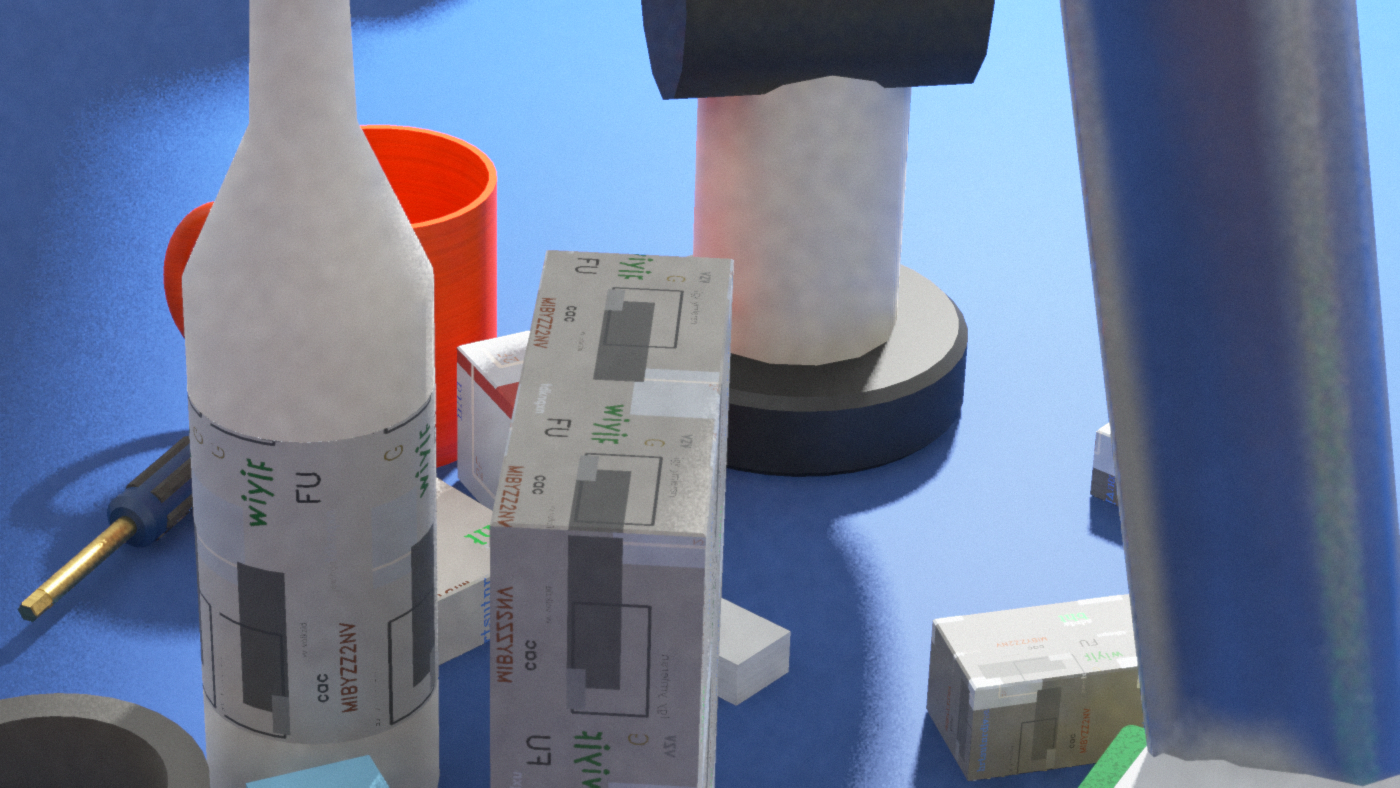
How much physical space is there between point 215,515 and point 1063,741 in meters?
0.295

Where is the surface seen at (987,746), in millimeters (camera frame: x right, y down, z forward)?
(95, 116, 1139)

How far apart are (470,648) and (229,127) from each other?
444 millimetres

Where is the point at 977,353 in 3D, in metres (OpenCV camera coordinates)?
(0.113, -0.016, 1.404)

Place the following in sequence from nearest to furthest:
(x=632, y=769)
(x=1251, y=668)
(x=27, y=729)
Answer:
(x=1251, y=668) → (x=632, y=769) → (x=27, y=729)

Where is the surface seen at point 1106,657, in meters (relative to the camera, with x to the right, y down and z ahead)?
(0.135, 0.087, 1.144)

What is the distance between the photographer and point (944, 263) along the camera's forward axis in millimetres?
1473

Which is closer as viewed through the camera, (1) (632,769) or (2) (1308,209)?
(2) (1308,209)

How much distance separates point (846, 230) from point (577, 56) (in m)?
0.387

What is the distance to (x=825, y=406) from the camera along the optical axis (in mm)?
1297

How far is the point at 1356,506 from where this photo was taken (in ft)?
2.792

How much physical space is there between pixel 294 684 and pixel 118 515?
7.85 inches

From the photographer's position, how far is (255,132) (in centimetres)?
101.2

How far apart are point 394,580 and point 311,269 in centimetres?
11.2

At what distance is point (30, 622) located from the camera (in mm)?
1212

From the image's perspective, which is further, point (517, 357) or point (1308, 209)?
point (517, 357)

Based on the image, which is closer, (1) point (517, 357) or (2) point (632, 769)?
(2) point (632, 769)

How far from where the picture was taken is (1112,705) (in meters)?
1.145

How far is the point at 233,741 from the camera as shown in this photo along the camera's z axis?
1.096 m

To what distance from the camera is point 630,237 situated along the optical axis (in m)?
1.486

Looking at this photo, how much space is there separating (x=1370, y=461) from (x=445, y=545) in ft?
1.454

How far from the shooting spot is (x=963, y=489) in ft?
4.296

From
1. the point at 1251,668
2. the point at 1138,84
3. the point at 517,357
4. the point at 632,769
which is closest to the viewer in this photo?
the point at 1138,84
